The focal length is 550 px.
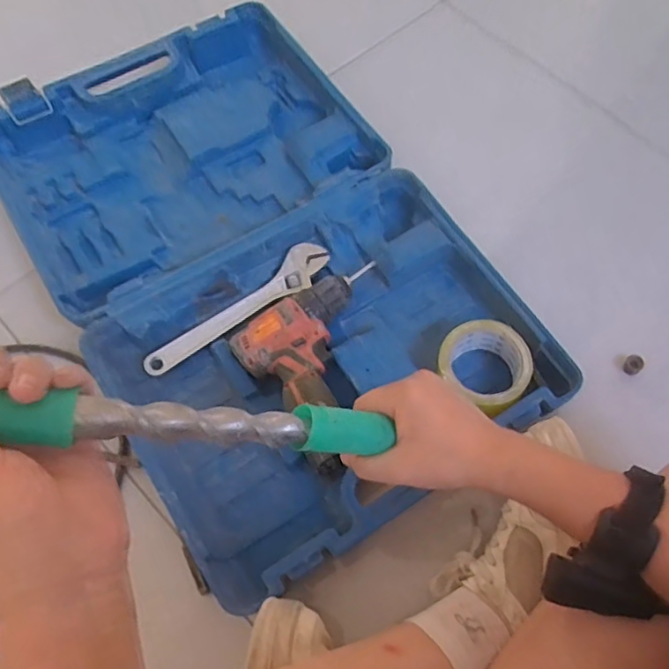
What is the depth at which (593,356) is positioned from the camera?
63.5cm

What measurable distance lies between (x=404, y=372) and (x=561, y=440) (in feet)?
0.63

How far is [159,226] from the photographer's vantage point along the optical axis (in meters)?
0.78

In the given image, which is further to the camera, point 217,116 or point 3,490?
point 217,116

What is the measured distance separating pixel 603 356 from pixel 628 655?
0.39m

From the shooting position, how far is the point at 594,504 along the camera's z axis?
309 millimetres

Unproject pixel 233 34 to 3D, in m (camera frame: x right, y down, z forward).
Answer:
(-0.139, -0.426, 0.906)

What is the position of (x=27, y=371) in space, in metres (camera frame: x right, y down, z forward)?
(-0.139, 0.019, 0.274)

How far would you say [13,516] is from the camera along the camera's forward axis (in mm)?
245

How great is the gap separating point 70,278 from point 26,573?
0.54m

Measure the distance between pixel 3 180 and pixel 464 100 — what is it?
0.60 metres

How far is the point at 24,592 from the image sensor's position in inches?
9.51

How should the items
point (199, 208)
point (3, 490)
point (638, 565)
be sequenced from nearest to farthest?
point (3, 490) < point (638, 565) < point (199, 208)

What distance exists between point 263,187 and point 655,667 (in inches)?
27.13

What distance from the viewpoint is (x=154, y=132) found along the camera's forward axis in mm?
833

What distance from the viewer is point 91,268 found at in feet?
2.40

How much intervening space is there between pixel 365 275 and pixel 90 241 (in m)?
0.35

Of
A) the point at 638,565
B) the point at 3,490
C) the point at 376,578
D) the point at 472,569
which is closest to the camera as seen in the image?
the point at 3,490

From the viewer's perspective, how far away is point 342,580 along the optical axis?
588mm

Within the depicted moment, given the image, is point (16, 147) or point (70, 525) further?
point (16, 147)

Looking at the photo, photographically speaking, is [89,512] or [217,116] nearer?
[89,512]

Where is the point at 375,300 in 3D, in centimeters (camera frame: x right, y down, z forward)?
(5.3, -3.9, 67.9)

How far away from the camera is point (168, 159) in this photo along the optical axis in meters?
0.83
